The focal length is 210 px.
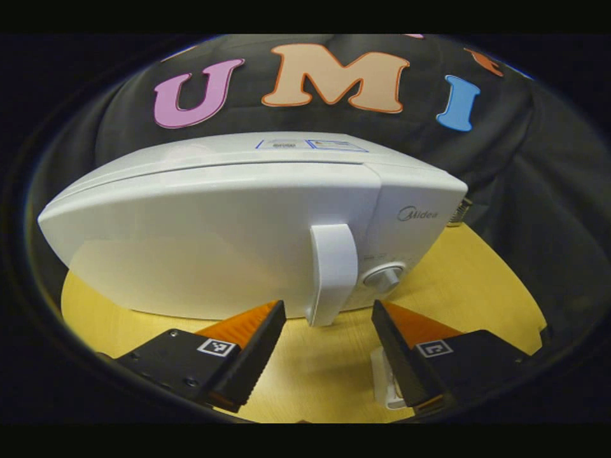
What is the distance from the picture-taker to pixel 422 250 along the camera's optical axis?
0.159 meters

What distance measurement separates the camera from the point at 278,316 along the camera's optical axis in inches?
5.13

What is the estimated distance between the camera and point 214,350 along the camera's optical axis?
0.067 meters

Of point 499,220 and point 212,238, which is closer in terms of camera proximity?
point 212,238

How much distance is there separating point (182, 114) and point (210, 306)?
1.955ft

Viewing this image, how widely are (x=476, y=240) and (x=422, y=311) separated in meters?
0.342

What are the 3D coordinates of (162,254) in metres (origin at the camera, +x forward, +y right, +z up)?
(0.126, -0.109, -0.021)

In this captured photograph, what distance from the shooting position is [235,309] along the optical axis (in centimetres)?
19.4

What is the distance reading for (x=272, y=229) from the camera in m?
0.121

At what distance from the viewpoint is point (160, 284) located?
0.502 feet

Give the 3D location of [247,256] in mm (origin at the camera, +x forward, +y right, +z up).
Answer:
(136, -41, -22)

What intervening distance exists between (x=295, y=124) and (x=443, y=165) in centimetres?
41.5

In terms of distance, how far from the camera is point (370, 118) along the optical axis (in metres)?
0.415

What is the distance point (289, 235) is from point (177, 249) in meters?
0.083

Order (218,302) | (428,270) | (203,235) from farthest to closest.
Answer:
(428,270) → (218,302) → (203,235)

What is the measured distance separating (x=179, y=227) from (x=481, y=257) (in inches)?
21.49

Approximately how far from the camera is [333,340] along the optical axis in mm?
221

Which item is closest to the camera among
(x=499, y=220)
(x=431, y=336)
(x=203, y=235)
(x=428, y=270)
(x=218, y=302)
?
(x=431, y=336)

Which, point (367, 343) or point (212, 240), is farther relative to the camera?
point (367, 343)

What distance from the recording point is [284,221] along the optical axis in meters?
0.117

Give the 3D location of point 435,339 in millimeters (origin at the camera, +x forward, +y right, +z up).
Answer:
(73, 63, -64)

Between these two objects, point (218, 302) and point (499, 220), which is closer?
point (218, 302)
